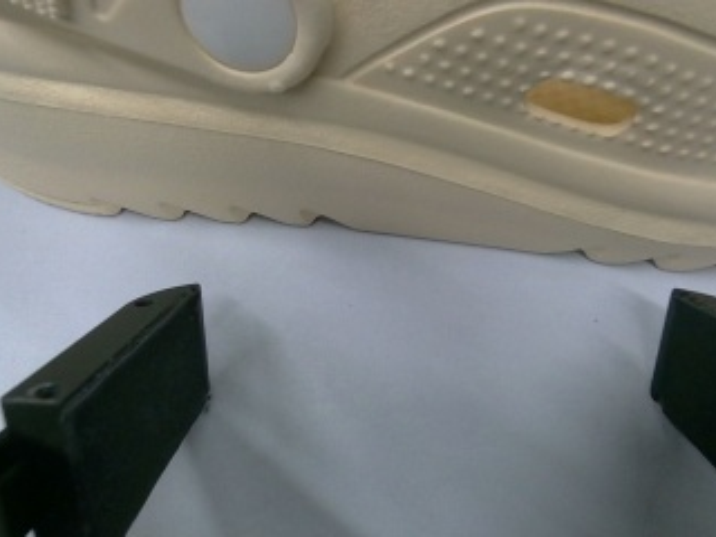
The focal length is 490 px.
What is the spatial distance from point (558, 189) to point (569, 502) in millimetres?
63

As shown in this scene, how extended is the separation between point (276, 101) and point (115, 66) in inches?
1.13

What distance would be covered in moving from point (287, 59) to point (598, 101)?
5.4 centimetres

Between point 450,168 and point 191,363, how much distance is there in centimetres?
6.1

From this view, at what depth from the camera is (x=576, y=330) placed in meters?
0.11

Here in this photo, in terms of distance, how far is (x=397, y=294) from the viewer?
116 millimetres

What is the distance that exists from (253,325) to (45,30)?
6.8 cm

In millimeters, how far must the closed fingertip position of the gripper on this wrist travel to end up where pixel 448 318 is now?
8

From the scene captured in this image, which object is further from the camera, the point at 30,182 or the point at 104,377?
the point at 30,182

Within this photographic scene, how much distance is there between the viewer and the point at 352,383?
0.11m

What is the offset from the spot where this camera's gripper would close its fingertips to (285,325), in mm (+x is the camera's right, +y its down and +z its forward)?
(-31, 5, 2)

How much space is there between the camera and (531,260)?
0.391 feet

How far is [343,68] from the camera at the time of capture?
82mm

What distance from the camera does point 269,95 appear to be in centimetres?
9.0

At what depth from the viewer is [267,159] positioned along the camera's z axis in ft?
0.33

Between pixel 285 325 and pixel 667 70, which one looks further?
pixel 285 325

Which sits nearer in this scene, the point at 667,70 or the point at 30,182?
the point at 667,70

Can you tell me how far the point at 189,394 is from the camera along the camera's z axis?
8.2cm

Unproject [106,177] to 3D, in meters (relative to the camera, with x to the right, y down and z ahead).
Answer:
(-0.057, -0.021, 0.113)

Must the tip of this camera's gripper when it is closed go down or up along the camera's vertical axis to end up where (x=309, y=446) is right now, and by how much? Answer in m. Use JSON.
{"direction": "down", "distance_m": 0.029}

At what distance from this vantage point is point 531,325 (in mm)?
111

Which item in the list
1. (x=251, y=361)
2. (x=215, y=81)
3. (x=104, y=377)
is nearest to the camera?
(x=104, y=377)

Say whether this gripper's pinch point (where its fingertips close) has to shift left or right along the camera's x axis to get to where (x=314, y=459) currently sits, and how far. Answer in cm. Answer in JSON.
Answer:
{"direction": "left", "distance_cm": 2.3}

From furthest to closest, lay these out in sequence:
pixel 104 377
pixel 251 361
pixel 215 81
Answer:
pixel 251 361, pixel 215 81, pixel 104 377

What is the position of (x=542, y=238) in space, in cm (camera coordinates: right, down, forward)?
(4.3, -0.7, 11.2)

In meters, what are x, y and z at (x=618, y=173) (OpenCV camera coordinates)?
(0.050, -0.018, 0.092)
